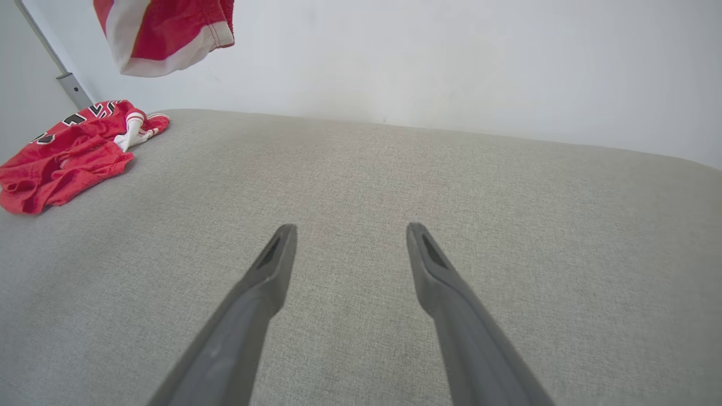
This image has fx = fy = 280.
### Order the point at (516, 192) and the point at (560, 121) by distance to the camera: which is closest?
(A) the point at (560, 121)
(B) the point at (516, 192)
B

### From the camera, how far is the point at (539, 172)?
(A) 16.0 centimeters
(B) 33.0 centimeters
B

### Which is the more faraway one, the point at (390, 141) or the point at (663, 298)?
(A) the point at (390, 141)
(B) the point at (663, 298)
A

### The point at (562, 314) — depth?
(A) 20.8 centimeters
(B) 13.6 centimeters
A

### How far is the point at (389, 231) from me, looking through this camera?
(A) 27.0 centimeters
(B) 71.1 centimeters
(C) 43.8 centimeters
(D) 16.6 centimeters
A

